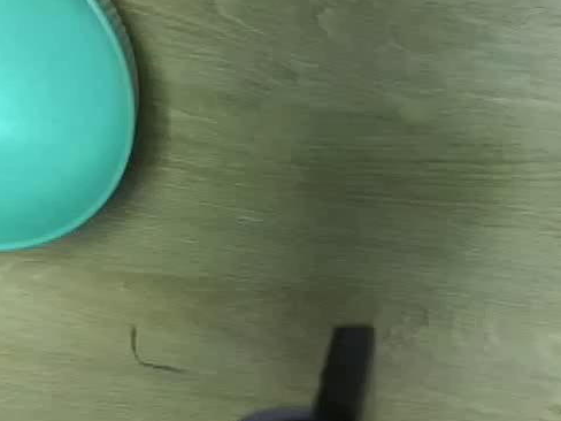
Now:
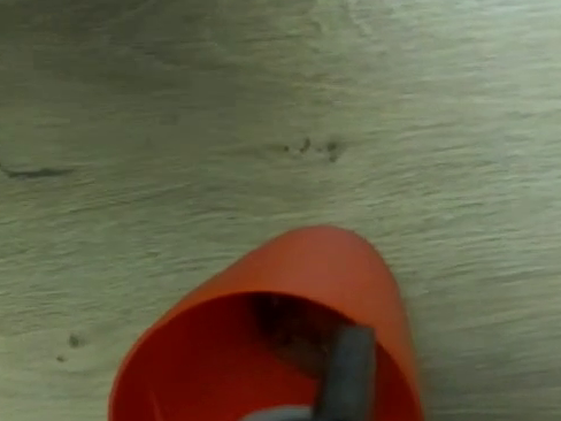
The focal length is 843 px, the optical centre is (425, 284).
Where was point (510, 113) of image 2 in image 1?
[471, 406]
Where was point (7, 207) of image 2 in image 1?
[134, 378]
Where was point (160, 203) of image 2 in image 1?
[236, 399]
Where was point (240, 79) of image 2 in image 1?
[310, 350]
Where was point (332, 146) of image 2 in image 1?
hidden
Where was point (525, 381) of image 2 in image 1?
out of view
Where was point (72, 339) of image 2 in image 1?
out of view
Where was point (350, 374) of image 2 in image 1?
on the gripper
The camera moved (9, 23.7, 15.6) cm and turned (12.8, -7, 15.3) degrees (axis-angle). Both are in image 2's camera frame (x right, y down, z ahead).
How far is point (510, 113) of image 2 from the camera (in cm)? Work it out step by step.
In image 1: (471, 406)
Lens distortion: small
Corrected for the turn = (471, 406) rotated by (-12.8, 7, -15.3) degrees = (640, 577)
Parallax in y = 577 - 113 = 464 px
Pixels from centre = 577 - 284 = 293 px
Depth = (focal length · move down - pixels from centre · move ahead) / parallax = (843 · 23.7 - 293 · 15.6) / 464 = (19979.1 - 4570.8) / 464 = 15408.3 / 464 = 33.2 cm
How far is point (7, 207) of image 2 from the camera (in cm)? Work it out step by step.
In image 1: (134, 378)
Lens distortion: small
Corrected for the turn = (134, 378) rotated by (-12.8, 7, -15.3) degrees = (292, 632)
Parallax in y = 632 - 207 = 425 px
Pixels from centre = 632 - 284 = 348 px
Depth = (focal length · move down - pixels from centre · move ahead) / parallax = (843 · 23.7 - 348 · 15.6) / 425 = (19979.1 - 5428.8) / 425 = 14550.3 / 425 = 34.2 cm
